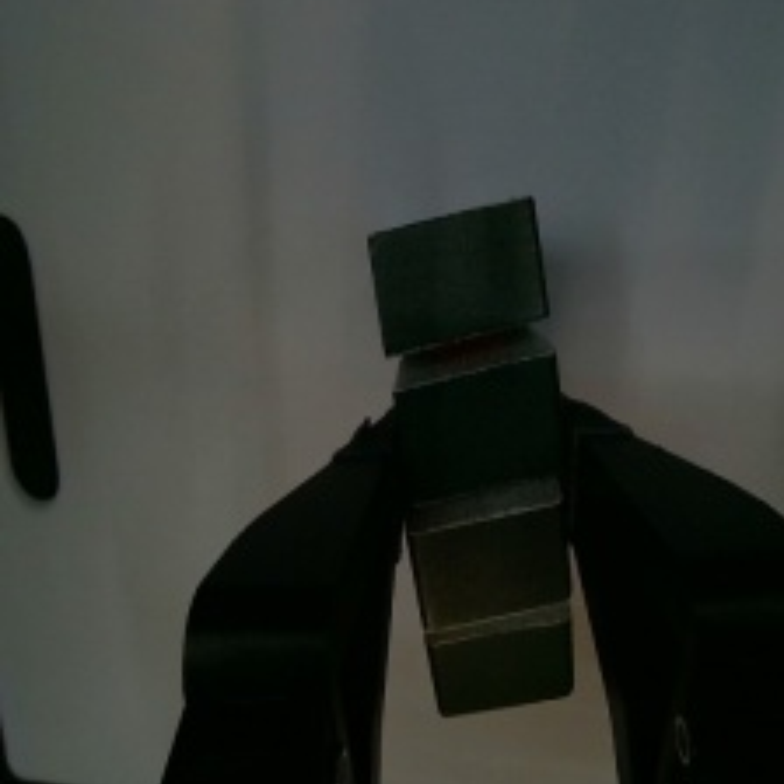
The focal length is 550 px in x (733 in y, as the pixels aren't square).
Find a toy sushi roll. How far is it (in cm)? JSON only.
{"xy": [460, 281], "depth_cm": 11.6}
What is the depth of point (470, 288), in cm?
11.6
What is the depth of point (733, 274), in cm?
17.4
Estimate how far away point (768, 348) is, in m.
0.175
